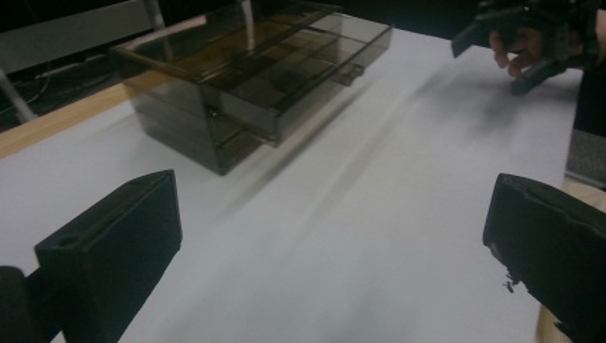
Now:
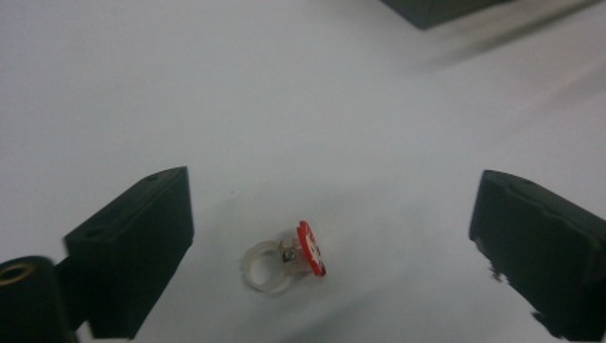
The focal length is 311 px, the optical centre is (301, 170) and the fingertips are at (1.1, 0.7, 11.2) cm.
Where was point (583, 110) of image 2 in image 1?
[341, 207]
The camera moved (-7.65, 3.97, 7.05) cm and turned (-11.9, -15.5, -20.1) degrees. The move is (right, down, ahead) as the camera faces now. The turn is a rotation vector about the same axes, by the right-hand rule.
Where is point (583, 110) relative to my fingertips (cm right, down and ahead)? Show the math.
Same point in image 1: (341, 207)
Lens distortion: small
Corrected for the turn = (341, 207) rotated by (11.9, 15.5, 20.1) degrees = (425, 171)
Shift in x = 425 - 583 = -158 px
Pixels from centre = 425 - 301 = 124 px
Depth = (focal length * move right - pixels from centre * move ahead) / shift = (311 * (-7.65) - 124 * 7.05) / (-158) = (-2379.15 - 874.2) / (-158) = -3253.35 / (-158) = 20.6 cm
Right of the camera: about 18.9 cm
Down from the camera: about -4.0 cm
From the fingertips = (right, down, depth) - fingertips = (18.9, -4.0, 20.6) - (1.1, 0.7, 11.2) = (17.8, -4.7, 9.4) cm
Between the fingers? no
